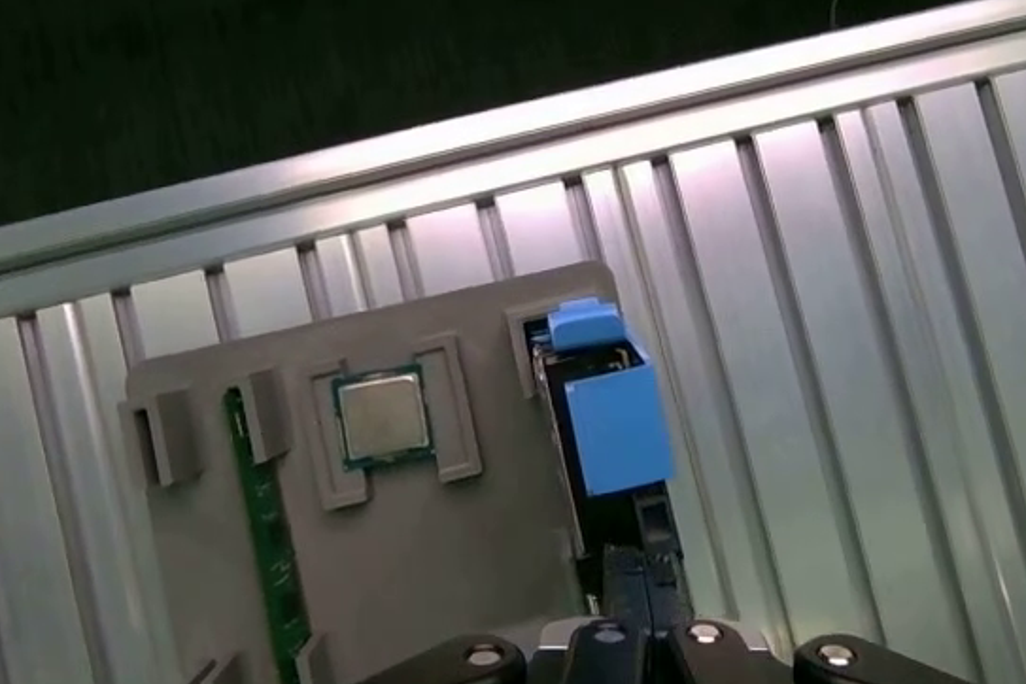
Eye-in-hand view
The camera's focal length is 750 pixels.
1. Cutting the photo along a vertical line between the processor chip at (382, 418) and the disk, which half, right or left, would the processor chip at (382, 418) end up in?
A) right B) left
B)
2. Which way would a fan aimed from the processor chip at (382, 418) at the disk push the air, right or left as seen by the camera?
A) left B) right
B)
